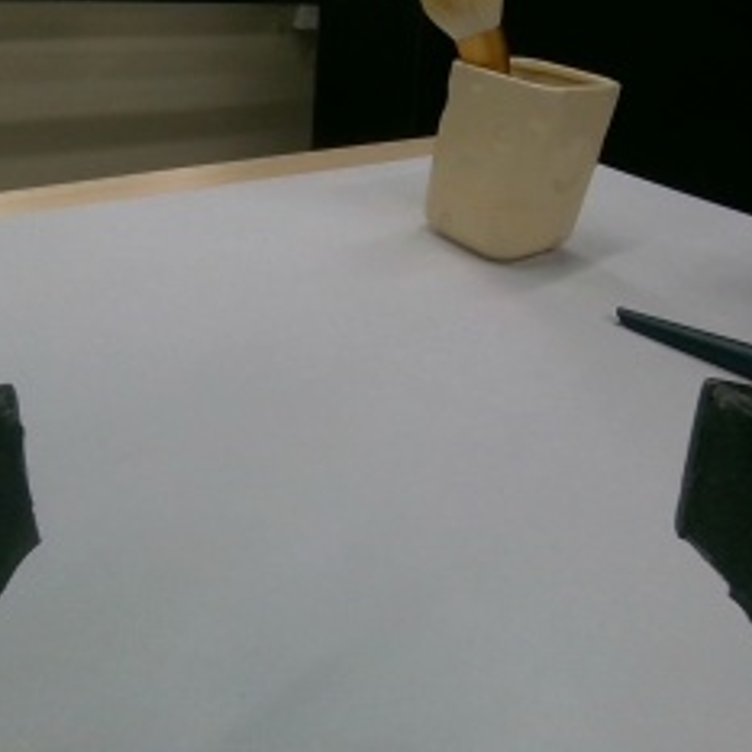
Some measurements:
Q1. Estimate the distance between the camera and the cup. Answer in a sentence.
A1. The cup sits about 15.6 inches away.

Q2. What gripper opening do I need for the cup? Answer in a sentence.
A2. That'd be about 3.8 inches.

